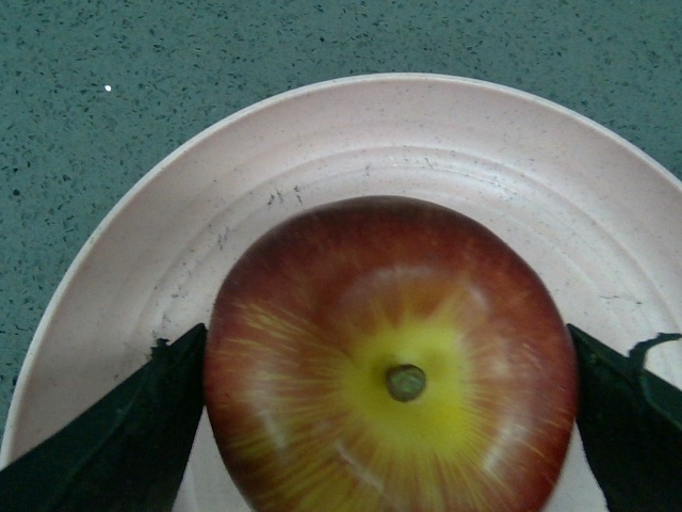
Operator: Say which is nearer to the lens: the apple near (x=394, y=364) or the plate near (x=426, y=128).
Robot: The apple is closest.
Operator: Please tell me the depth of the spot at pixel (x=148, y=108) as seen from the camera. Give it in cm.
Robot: Around 16.8 cm.
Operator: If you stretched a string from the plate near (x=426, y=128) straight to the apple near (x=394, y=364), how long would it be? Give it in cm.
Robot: Just about 10.5 cm.
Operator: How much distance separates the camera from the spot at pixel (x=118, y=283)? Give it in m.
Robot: It's roughly 0.126 m from the lens.
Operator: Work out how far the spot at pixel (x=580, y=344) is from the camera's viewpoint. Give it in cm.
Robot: Roughly 9.3 cm from the viewpoint.
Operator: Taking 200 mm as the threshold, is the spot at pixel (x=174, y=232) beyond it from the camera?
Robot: No.
